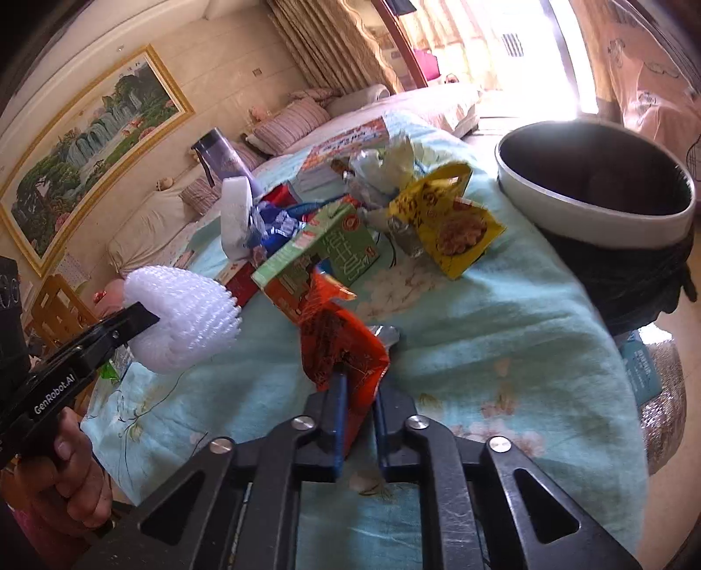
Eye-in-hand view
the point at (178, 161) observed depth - 178.5cm.
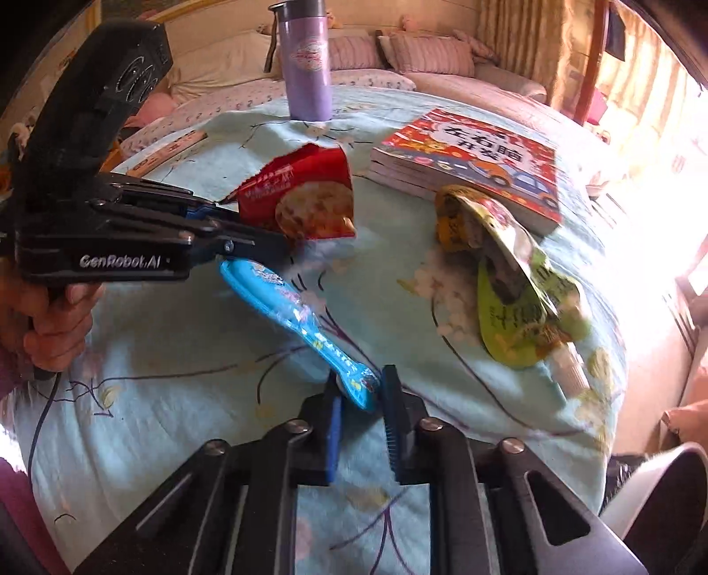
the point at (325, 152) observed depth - 12.1cm.
